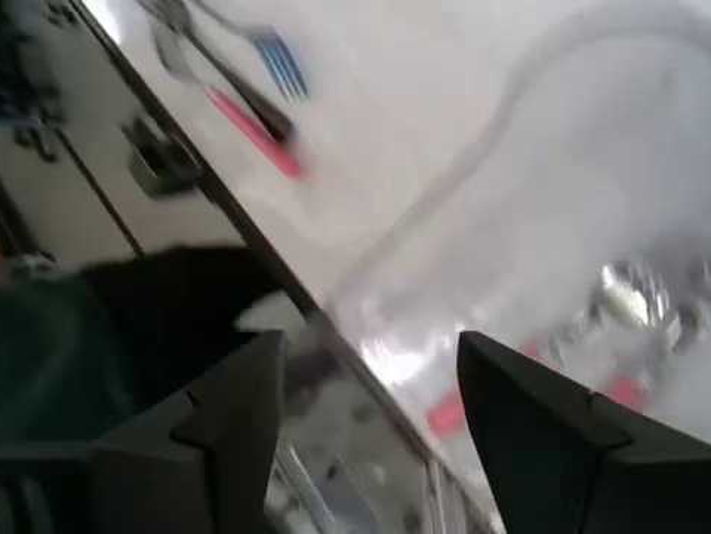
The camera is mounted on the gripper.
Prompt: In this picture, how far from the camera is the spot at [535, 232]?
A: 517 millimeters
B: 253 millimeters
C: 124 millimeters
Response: B

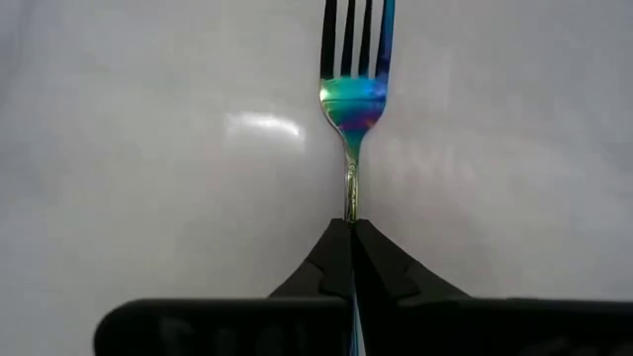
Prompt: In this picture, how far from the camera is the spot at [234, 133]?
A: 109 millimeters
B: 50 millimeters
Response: A

